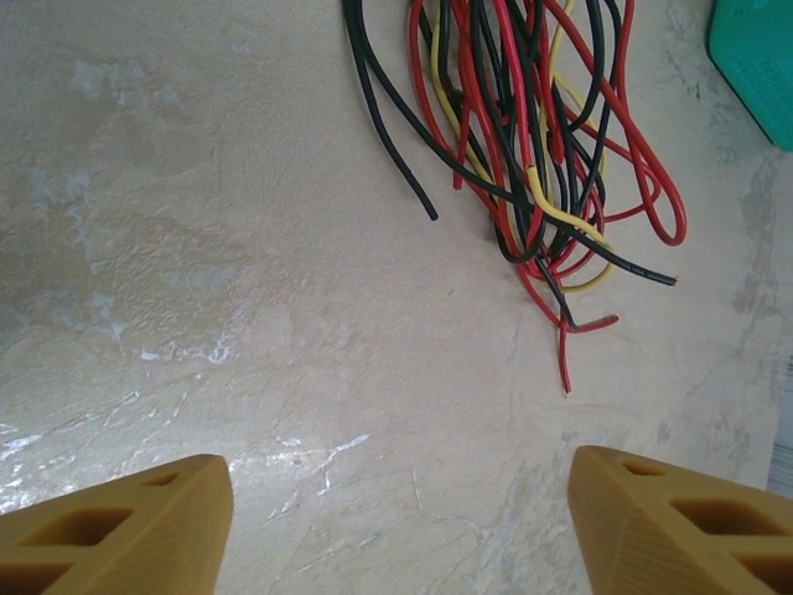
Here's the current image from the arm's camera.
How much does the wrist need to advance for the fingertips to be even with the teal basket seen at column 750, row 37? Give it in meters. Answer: 0.278 meters.
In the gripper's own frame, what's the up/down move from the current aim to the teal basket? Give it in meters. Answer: 0.085 meters up.
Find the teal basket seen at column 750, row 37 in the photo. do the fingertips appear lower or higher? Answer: Lower.
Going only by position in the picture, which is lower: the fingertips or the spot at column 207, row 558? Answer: The spot at column 207, row 558.
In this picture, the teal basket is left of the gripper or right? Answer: Right.
